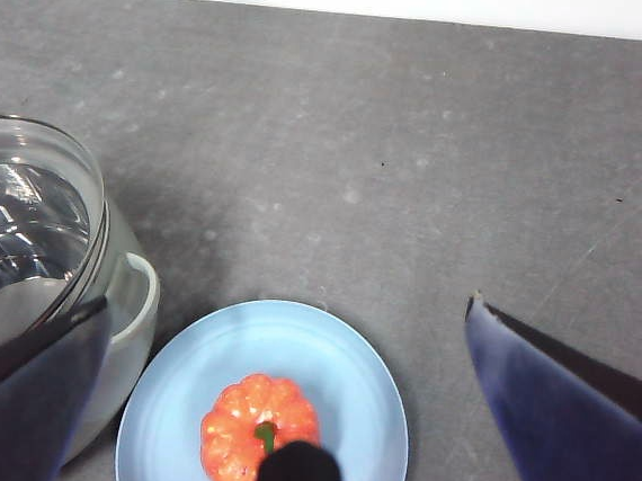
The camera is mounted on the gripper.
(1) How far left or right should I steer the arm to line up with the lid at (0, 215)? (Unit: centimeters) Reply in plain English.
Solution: The lateral offset of the lid at (0, 215) from the gripper fingertips is 23.8 centimeters left.
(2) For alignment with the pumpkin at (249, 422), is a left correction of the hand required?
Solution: Yes.
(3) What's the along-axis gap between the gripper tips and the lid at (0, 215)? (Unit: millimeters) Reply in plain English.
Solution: The forward distance from the fingertips along the approach axis to the lid at (0, 215) is 275 millimeters.
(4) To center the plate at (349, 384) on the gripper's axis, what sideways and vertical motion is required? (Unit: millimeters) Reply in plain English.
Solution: In the gripper's frame, pointing the fingers straight at the plate at (349, 384) calls for a shift of 45 millimeters right and 189 millimeters down.
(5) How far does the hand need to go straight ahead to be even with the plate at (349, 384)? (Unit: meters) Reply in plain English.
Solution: The forward offset of the plate at (349, 384) from the gripper's fingertips along the tool axis is 0.197 meters.
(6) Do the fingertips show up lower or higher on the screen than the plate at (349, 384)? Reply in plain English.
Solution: The fingertips are higher in the photo.
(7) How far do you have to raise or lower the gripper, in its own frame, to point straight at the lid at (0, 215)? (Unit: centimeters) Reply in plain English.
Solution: In the end effector's frame, the vertical correction needed to align with the lid at (0, 215) is 8.2 centimeters down.
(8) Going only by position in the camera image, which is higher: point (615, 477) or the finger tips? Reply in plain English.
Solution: The finger tips are higher in the camera image.
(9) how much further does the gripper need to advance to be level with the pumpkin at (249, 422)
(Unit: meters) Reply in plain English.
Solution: The gripper's remaining advance to be level with the pumpkin at (249, 422) is 0.137 meters.
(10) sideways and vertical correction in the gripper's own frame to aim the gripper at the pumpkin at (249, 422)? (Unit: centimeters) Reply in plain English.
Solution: In the gripper's frame, pointing the fingers straight at the pumpkin at (249, 422) calls for a shift of 2.6 centimeters left and 16.8 centimeters down.
